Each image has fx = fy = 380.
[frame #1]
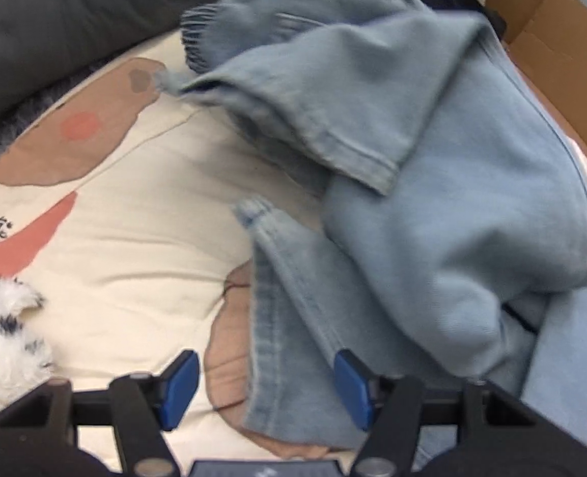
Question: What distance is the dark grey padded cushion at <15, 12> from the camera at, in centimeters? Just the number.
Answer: 22.3

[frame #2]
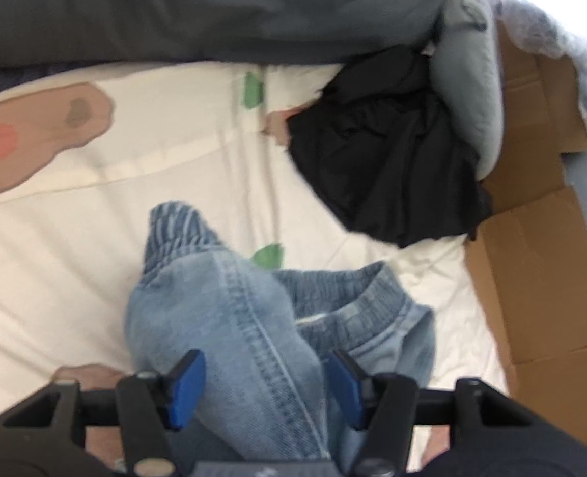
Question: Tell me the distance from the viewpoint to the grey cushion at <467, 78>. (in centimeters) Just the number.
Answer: 40.8

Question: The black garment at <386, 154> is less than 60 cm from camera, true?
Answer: Yes

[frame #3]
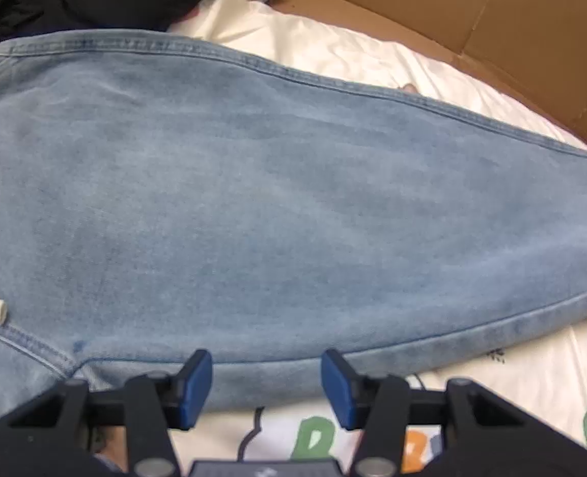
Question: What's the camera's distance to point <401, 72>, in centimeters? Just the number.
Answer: 36.8

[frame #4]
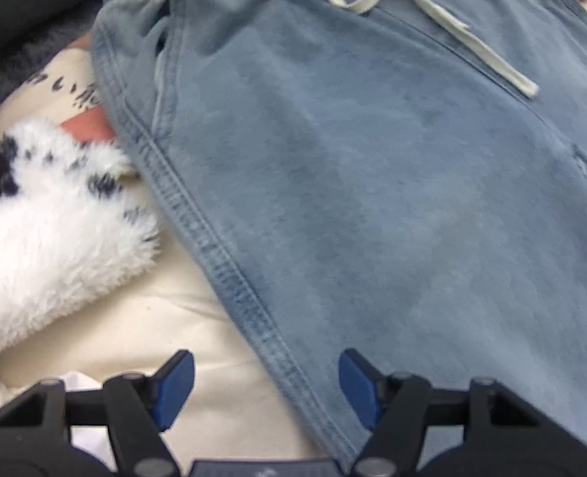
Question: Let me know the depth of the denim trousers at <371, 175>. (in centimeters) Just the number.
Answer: 21.3

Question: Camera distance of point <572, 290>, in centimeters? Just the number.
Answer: 19.8

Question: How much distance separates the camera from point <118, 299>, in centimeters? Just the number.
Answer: 18.1

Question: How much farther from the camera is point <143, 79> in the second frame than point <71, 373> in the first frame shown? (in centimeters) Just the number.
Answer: 11.9

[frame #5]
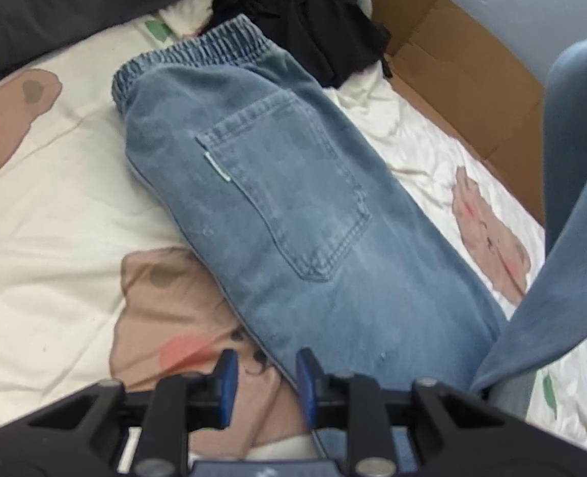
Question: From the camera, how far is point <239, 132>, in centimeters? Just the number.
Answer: 29.9

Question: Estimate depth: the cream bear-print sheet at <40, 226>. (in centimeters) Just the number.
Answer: 23.7

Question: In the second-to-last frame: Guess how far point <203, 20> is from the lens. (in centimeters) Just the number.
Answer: 22.3

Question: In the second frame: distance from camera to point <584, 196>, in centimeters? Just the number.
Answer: 54.1

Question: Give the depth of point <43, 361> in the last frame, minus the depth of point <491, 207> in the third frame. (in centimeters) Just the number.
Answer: -11.0

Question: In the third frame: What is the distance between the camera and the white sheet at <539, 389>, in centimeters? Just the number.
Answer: 23.4

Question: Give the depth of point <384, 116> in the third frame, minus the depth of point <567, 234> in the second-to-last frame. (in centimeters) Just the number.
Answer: 11.4

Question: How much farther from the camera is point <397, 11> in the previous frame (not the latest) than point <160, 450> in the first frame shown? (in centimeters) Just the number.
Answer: 19.6

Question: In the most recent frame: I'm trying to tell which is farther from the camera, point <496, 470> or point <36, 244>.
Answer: point <36, 244>

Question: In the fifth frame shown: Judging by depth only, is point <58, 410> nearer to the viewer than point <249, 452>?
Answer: Yes

